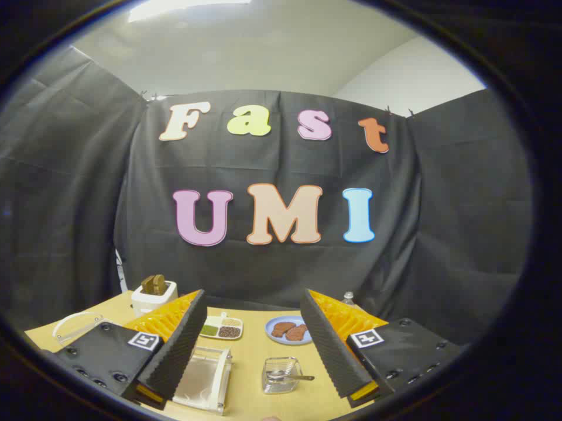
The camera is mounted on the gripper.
What distance separates the spot at (133, 108) from the camera (m)? -> Around 0.754 m
Quick one: depth of the spot at (340, 314) (m)? -> Around 0.096 m
Give me the range from the camera to the spot at (267, 262). [m] -> Around 0.870 m
Checking: how far is the spot at (318, 157) from the spot at (267, 262) (m)? -> Around 0.655 m
distance camera the spot at (318, 157)
[m] -> Around 0.949 m
What depth does the camera see the spot at (218, 285) at (m)? -> Around 0.840 m
What's the distance to the spot at (401, 217) from the camera position (m)? -> Around 0.894 m
Need depth of the spot at (152, 165) from the camera. [m] -> Around 0.842 m
